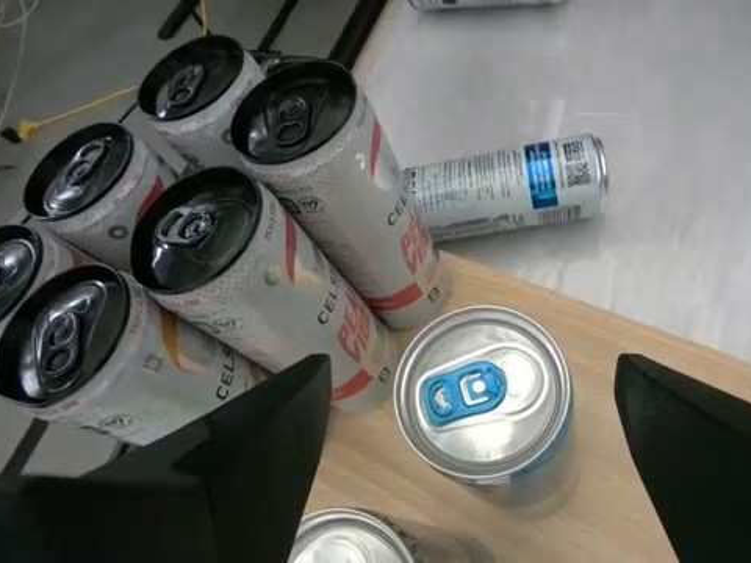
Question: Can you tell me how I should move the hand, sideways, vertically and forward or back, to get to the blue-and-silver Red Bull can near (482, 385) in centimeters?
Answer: Right by 0.7cm; down by 1.9cm; forward by 2.7cm

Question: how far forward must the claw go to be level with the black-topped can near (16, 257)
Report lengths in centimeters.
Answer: 9.5cm

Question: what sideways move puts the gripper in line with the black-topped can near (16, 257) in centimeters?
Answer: Left by 17.3cm

